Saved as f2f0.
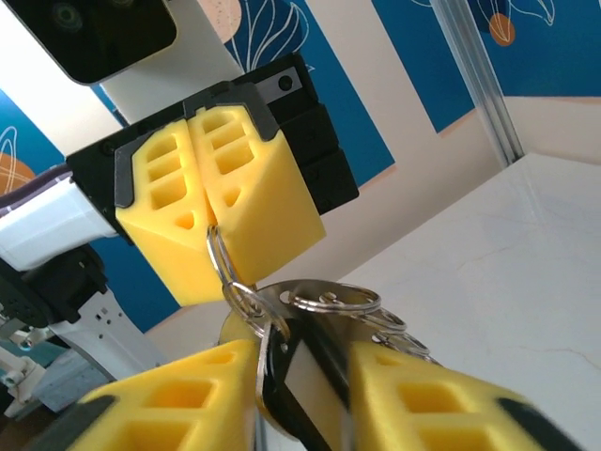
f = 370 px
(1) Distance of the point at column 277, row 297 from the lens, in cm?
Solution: About 9.0 centimeters.
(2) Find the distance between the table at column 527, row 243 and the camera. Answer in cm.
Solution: About 57.7 centimeters.
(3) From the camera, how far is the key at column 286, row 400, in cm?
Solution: About 8.0 centimeters.
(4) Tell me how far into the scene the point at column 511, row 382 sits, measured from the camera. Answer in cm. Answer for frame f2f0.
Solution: About 42.2 centimeters.
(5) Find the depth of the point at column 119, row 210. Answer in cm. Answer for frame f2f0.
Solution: About 9.9 centimeters.
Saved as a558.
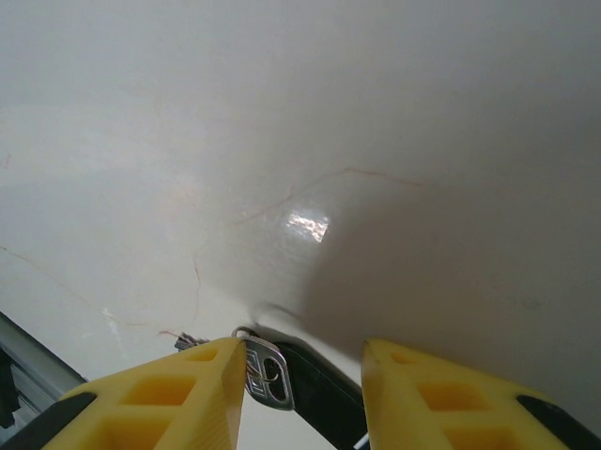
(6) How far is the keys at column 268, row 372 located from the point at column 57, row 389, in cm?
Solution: About 17.6 centimeters.
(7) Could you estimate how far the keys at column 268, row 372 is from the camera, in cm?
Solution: About 11.2 centimeters.
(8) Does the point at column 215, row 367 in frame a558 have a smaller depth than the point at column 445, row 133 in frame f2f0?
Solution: Yes.
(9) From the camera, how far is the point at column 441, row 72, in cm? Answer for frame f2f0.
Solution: About 75.0 centimeters.
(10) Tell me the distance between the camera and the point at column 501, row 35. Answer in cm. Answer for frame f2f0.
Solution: About 65.5 centimeters.
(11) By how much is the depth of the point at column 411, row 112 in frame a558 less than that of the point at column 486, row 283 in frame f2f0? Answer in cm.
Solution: 48.8 centimeters.
